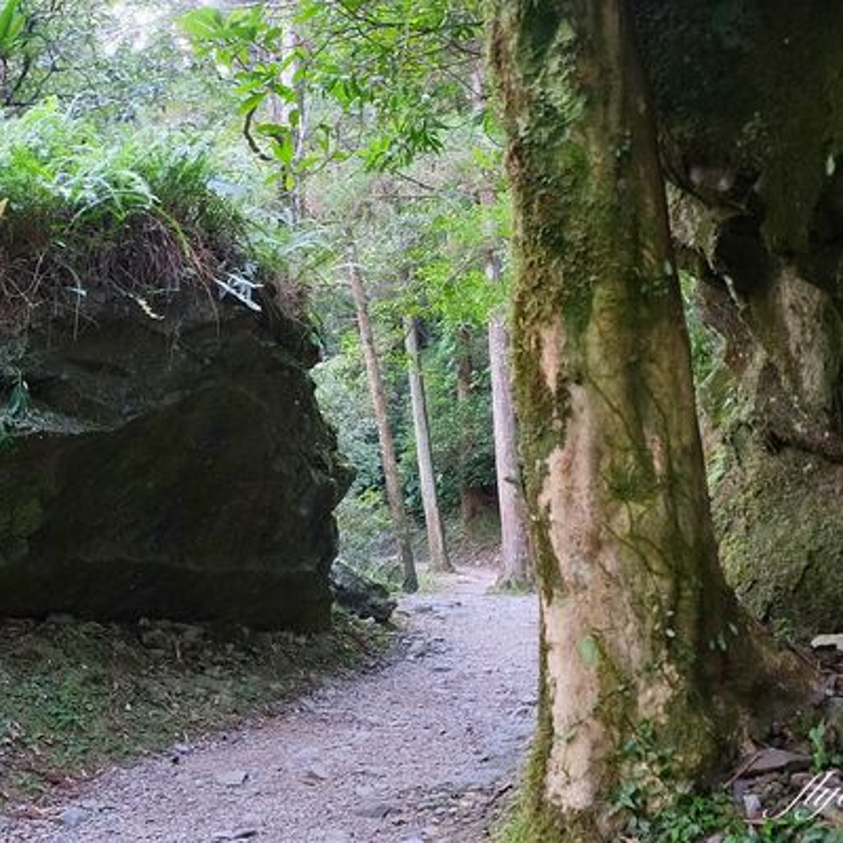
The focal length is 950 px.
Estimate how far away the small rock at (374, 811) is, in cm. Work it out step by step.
Opposite edges: (356, 810), (391, 810)
Actual size: about 15.9 cm
Size in pixels = 391 - 356 = 35 px
Depth = focal length * actual size / size in pixels = 950 * 15.9 / 35 = 431.6 cm
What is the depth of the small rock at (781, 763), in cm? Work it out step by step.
Opposite edges: (743, 770), (810, 760)
Actual size: about 20.4 cm
Size in pixels = sqrt((810 - 743)^2 + (770 - 760)^2) = 68 px
Depth = focal length * actual size / size in pixels = 950 * 20.4 / 68 = 285.0 cm
